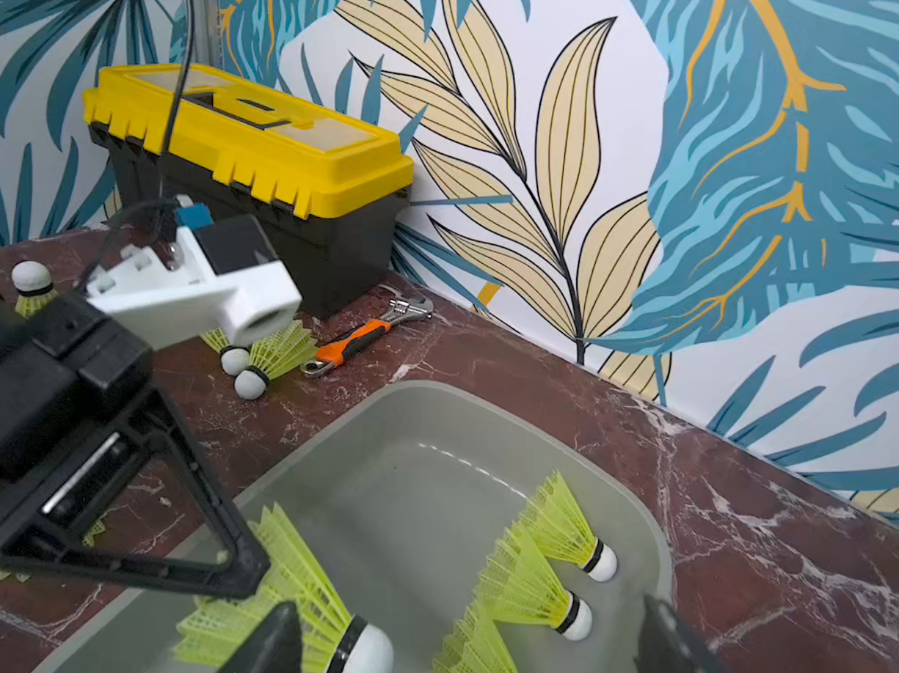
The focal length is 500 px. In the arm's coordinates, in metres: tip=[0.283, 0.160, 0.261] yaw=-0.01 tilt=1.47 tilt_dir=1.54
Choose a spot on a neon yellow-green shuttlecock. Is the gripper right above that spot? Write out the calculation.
Neon yellow-green shuttlecock: pixel (521, 594)
Where the gripper would land: below the image
Gap right in the image: about 0.073 m
Gap up in the image: about 0.136 m
Image right, in the arm's axes = (cos(yaw), sin(yaw)) = (cos(-0.01), sin(-0.01)) = (1.000, -0.010)
Image up, in the arm's axes = (-sin(yaw), cos(yaw)) = (0.010, 1.000)
Move = gap right * image right + gap up * image up = 0.073 * (1.000, -0.010) + 0.136 * (0.010, 1.000) = (0.074, 0.135) m
Target = tip + move = (0.283, 0.160) + (0.074, 0.135) = (0.357, 0.295) m
Distance to move = sqrt(0.074^2 + 0.135^2) = 0.154 m
Lined up (within 0.02 m)? 0.154 >= 0.02, so no
